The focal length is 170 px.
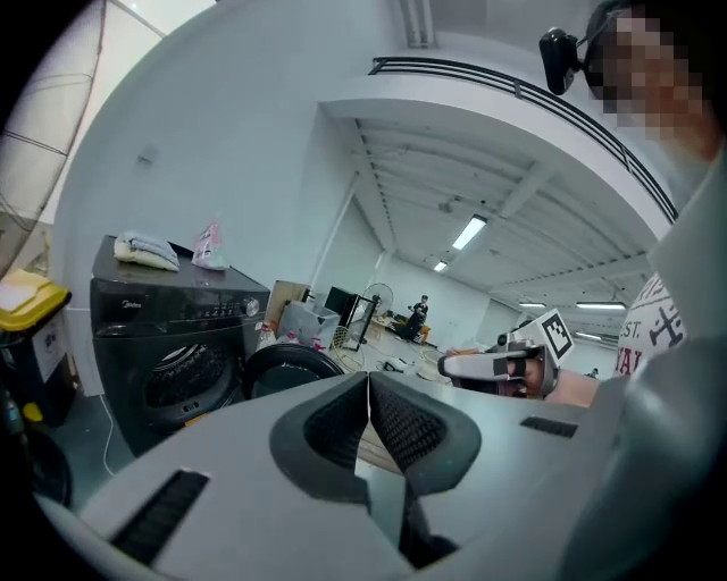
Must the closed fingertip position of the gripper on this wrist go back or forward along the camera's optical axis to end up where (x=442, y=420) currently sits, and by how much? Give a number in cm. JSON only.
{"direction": "back", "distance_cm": 5.4}

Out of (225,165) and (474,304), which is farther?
(474,304)

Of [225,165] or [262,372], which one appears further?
[225,165]

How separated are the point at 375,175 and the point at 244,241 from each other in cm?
218.1

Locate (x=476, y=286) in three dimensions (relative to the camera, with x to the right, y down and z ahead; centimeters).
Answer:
(393.9, -7.6, 544.1)

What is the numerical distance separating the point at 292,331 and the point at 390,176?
247.4 centimetres

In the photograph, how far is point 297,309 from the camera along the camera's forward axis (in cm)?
175.1

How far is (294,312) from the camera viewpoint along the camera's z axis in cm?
174.7

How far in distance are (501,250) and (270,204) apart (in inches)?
144.85

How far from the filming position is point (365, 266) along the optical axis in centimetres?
445.9

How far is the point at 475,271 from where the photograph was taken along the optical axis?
14.698 feet

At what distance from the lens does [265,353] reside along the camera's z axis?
571 mm

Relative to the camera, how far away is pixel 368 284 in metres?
5.465

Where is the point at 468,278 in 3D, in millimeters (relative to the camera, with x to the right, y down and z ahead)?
(3508, -344, 5295)

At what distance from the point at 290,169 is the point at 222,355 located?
1.447 metres

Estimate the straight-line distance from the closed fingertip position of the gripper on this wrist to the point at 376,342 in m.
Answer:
4.145

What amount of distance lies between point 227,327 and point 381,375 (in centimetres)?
60.4

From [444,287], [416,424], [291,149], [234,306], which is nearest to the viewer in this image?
[416,424]

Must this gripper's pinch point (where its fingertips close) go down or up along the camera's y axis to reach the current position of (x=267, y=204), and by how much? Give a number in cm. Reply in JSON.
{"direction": "up", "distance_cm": 72.1}

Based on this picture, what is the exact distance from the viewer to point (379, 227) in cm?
410.7

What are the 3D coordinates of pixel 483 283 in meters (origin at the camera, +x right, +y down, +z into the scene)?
(3.914, -0.185, 5.019)

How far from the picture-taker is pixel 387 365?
269.7 cm

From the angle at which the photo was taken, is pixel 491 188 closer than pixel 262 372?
No

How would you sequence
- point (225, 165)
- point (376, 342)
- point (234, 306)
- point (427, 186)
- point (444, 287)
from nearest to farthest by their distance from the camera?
point (234, 306)
point (225, 165)
point (427, 186)
point (376, 342)
point (444, 287)

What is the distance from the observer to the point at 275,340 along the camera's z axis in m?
1.235

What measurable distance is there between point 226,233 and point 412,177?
228.9 centimetres

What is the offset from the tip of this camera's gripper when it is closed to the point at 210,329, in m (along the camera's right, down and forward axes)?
(-0.482, 0.073, 0.301)
